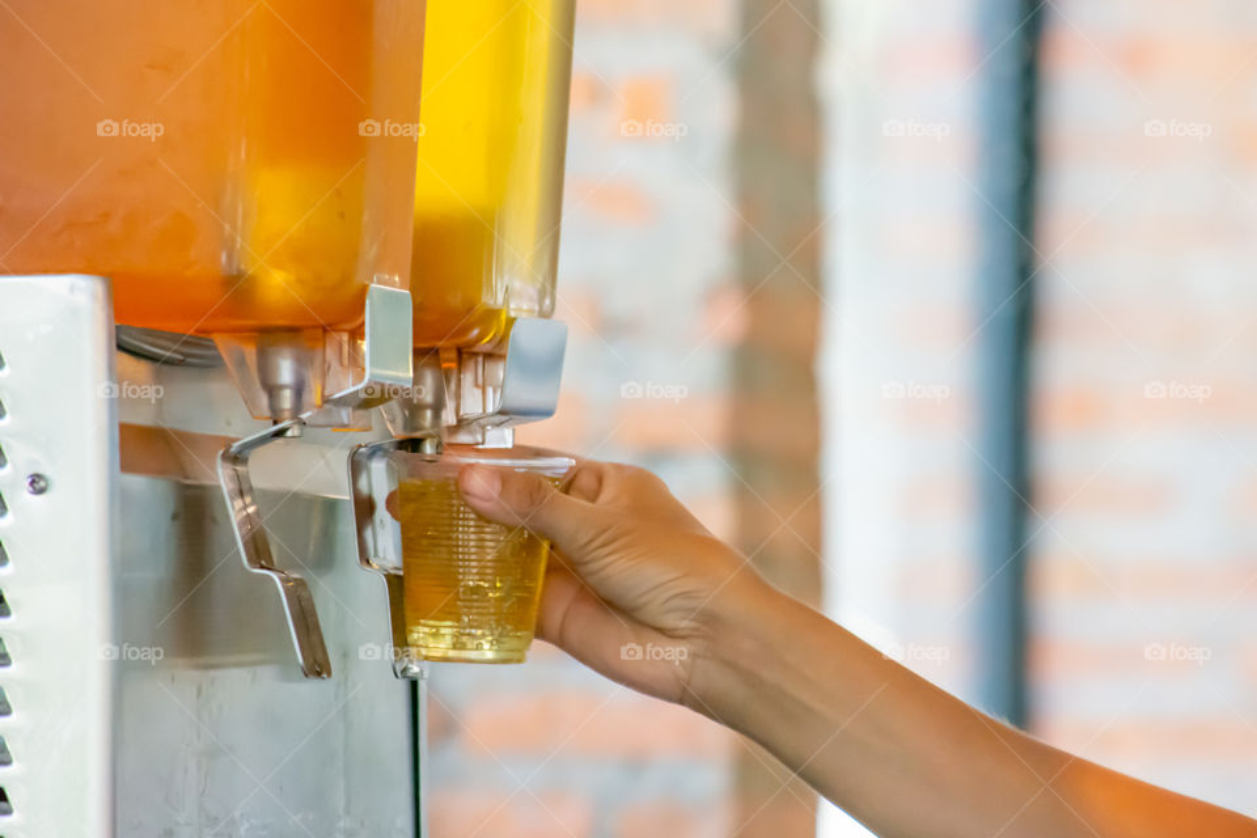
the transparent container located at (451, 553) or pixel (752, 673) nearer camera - the transparent container located at (451, 553)
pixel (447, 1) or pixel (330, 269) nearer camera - pixel (330, 269)
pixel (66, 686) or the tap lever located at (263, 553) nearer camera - pixel (66, 686)
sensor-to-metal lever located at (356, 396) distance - 68 cm
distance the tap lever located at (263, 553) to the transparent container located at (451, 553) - 8 cm
